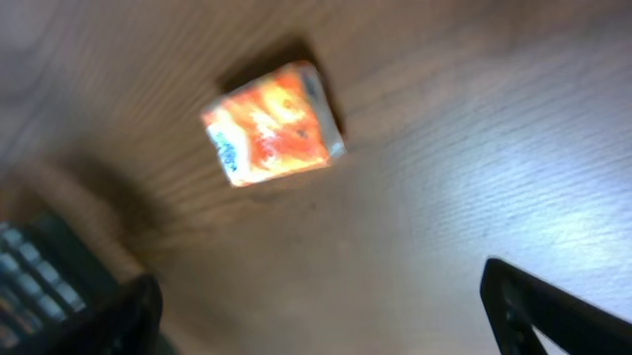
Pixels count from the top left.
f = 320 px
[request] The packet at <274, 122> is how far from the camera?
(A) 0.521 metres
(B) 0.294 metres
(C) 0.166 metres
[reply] (C)
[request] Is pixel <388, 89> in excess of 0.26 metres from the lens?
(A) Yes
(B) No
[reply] (B)
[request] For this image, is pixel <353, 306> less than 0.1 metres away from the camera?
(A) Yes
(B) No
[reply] (B)
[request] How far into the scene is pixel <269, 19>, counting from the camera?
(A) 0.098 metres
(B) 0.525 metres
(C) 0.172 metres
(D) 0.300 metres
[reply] (C)
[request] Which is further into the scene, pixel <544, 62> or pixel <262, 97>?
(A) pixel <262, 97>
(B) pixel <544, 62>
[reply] (A)
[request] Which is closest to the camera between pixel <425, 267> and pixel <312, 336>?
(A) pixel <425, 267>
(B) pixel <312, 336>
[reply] (A)
